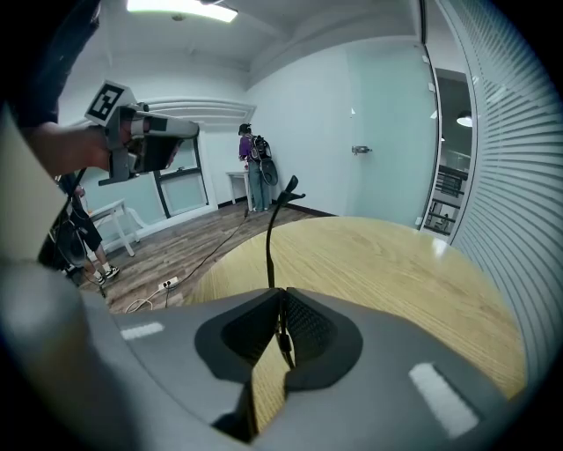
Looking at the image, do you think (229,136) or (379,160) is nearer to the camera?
(379,160)

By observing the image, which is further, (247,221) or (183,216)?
(183,216)

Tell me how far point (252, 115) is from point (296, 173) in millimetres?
1648

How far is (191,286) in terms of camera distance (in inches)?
37.19

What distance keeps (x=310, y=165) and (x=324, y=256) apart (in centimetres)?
185.4

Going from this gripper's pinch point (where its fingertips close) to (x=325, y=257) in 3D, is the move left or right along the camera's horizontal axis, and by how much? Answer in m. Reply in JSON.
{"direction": "right", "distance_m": 0.085}

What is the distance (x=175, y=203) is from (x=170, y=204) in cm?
11.6

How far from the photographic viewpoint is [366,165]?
127.4 centimetres

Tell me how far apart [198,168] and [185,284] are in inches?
95.46

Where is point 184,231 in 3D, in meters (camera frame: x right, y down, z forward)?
(-1.611, 0.129, 1.880)

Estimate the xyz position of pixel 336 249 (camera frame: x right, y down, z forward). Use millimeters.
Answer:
(105, 52, 249)

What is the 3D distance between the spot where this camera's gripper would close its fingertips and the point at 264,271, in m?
0.114

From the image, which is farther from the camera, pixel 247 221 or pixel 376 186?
pixel 247 221

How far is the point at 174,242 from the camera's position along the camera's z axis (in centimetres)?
157.8

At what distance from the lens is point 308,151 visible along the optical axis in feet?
5.786

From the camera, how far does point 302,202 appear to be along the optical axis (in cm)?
219.6

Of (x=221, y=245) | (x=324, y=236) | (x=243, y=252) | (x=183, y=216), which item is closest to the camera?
(x=243, y=252)

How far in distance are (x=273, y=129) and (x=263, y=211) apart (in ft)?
4.815

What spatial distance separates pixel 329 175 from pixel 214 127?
2407 mm

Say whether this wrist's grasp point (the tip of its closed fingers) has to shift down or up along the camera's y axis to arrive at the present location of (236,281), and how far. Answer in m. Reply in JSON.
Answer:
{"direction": "down", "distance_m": 0.040}

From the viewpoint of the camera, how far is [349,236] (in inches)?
11.28

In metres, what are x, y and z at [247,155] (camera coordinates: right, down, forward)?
(-0.593, -1.136, 2.050)

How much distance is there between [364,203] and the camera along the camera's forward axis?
1.449m

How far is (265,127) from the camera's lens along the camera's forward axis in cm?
213.4

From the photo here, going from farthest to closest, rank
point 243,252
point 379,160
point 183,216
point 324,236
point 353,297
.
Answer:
point 183,216, point 379,160, point 324,236, point 243,252, point 353,297

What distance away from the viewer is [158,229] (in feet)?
6.392

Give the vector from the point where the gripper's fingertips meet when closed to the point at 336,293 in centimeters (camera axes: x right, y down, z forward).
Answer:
(8.1, 4.5, 5.9)
